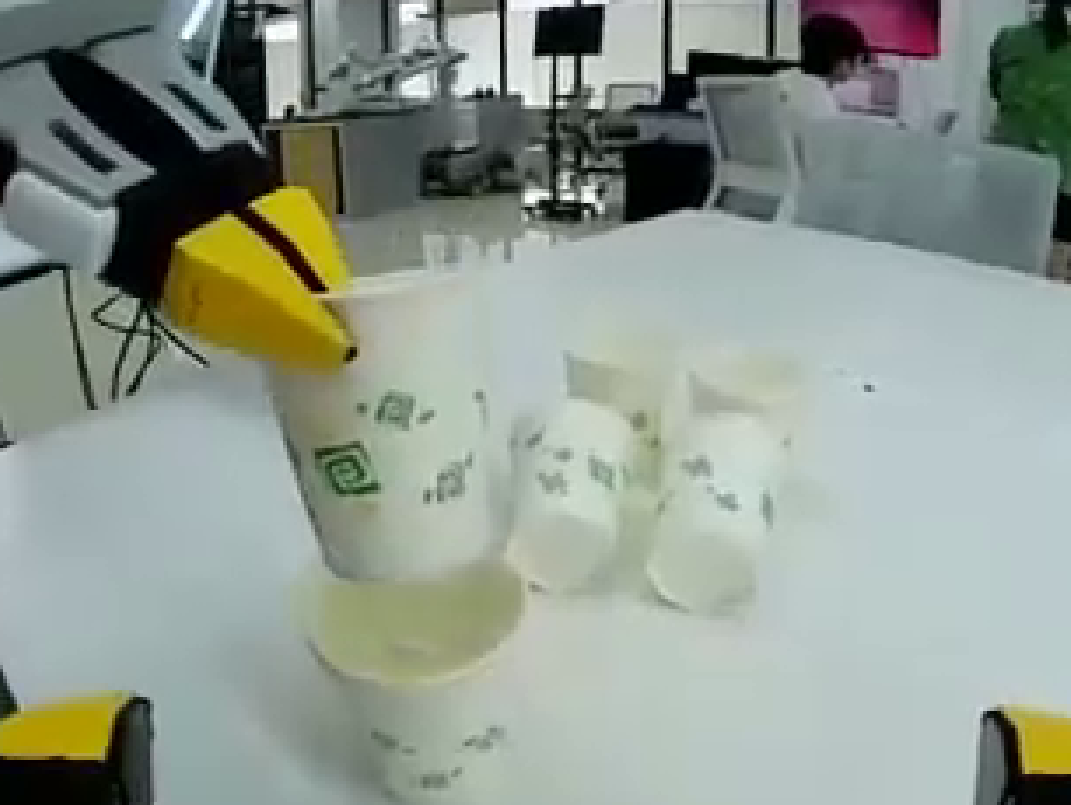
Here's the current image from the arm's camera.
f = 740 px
The longest measurement of the paper cup at (575,470) is around 101 mm.
The width across the paper cup at (575,470) works out to 52 mm.
The camera sees the paper cup at (575,470) at a depth of 363 mm.
